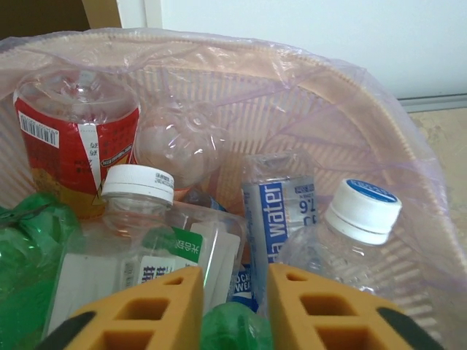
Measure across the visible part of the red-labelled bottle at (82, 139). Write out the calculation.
Real size: about 6.4 cm
Edge pixels: (27, 154), (137, 126)
Size in pixels = sqrt((137 - 27)^2 + (154 - 126)^2) = 114 px
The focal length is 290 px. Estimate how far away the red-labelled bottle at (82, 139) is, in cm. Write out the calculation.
Distance from the camera = focal length * real size / size in pixels = 290 * 6.4 / 114 = 16.3 cm
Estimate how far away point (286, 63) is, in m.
0.190
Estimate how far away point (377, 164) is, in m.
0.164
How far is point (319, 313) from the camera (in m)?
0.073
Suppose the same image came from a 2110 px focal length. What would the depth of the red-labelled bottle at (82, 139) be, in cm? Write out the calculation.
Distance from the camera = focal length * real size / size in pixels = 2110 * 6.4 / 114 = 118.5 cm
